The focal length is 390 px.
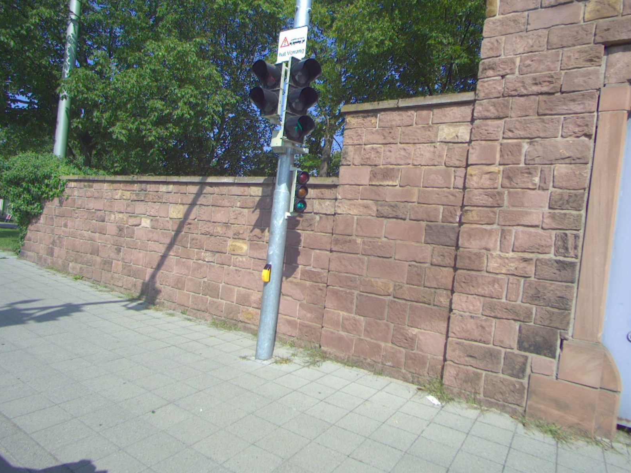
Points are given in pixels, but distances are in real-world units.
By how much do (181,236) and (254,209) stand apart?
158 centimetres

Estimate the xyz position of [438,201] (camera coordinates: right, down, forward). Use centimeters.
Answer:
(128, -35, 405)

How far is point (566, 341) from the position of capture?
331 cm

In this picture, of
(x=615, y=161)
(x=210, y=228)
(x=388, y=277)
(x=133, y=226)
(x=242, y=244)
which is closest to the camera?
(x=615, y=161)

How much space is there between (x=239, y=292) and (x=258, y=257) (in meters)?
0.58

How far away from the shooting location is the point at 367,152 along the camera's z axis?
4.56 metres

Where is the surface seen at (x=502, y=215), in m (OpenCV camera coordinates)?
(1.77, -0.19, 3.66)

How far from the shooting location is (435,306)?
3956 mm

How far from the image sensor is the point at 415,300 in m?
4.08

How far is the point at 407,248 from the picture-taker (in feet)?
13.7

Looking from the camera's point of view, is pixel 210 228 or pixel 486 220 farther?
pixel 210 228

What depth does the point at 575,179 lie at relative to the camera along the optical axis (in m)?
3.35

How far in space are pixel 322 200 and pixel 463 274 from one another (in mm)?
1934

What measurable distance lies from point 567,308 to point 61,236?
9.40 m

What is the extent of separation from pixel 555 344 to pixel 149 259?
240 inches

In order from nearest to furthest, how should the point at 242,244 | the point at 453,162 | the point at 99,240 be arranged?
the point at 453,162 → the point at 242,244 → the point at 99,240

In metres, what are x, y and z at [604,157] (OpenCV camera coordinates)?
(2.49, -0.66, 3.33)

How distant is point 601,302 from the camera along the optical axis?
3243 millimetres

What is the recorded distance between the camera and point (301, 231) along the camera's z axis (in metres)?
5.06

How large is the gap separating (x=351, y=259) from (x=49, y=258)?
7.68 meters

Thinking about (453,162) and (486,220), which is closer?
(486,220)

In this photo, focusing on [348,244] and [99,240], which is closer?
[348,244]

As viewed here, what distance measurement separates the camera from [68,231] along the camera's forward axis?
8.39 m
